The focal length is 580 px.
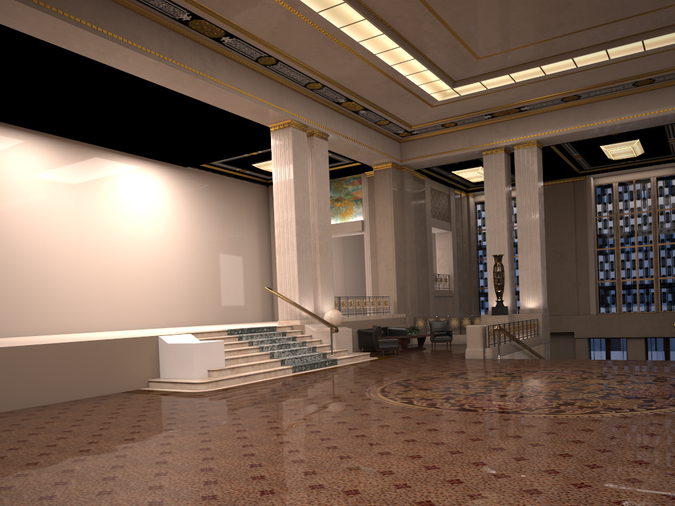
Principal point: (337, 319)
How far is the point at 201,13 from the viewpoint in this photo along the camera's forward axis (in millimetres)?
11375

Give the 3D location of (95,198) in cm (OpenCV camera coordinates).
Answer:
(-695, -348, 1670)

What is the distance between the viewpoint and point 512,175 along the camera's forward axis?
23.7m

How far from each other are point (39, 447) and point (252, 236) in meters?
17.0

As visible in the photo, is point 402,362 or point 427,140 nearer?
point 402,362

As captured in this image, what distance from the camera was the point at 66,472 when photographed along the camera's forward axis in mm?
5051

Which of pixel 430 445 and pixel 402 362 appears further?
pixel 402 362

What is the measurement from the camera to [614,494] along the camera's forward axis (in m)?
3.88

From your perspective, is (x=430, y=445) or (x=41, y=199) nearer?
(x=430, y=445)

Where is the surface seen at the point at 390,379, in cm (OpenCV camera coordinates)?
(97, 111, 1066)

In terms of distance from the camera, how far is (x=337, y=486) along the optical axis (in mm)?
4309

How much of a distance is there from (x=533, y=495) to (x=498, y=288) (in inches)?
561

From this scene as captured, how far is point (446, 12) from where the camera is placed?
12156 millimetres

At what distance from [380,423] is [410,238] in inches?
590

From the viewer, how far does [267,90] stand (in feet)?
46.9

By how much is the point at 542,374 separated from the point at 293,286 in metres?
7.18

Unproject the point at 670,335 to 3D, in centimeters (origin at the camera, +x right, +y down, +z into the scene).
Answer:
(1256, 58, 2193)

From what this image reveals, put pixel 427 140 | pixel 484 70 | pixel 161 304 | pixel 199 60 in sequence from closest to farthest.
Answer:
pixel 199 60, pixel 484 70, pixel 161 304, pixel 427 140

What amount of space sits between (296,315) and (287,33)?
6.71 meters

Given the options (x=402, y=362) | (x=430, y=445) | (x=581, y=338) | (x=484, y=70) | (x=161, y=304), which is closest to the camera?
(x=430, y=445)

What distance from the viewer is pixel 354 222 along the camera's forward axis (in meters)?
21.7

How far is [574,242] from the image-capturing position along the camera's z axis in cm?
2395

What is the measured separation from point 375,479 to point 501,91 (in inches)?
586
